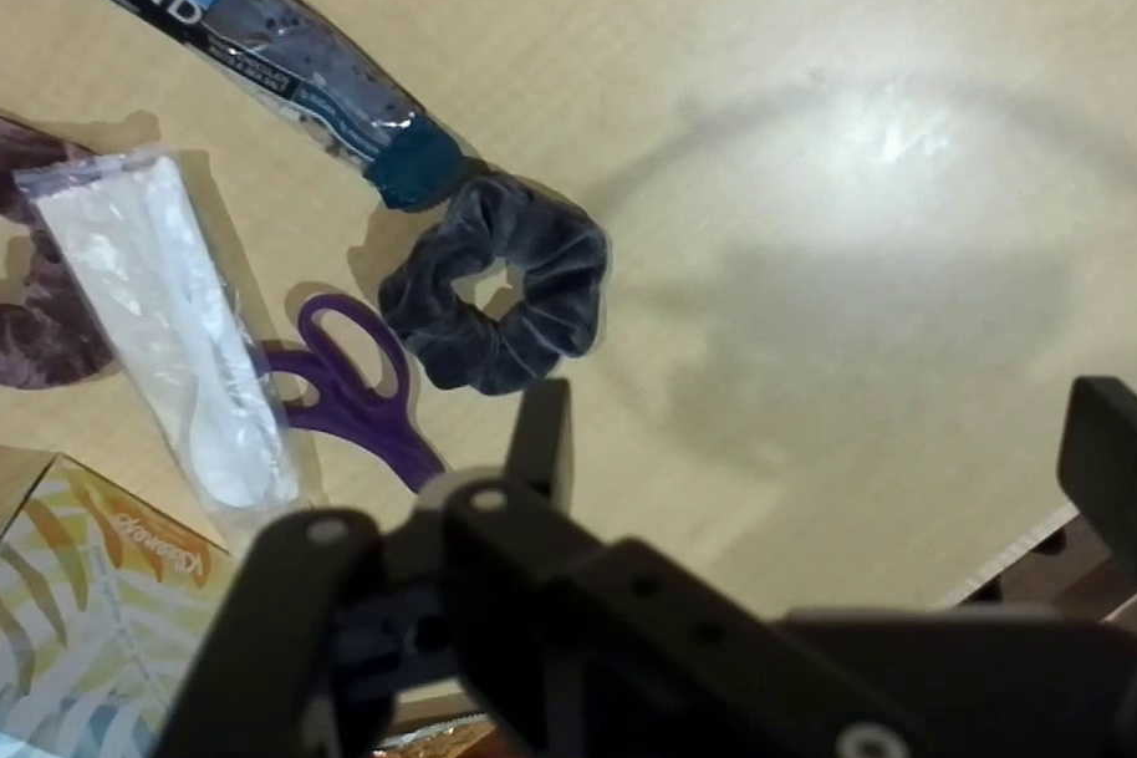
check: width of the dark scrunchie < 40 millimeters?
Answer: no
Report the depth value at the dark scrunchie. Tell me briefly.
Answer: The depth of the dark scrunchie is 401 millimeters.
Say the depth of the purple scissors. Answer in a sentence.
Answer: The camera's distance to the purple scissors comes out to 425 millimeters.
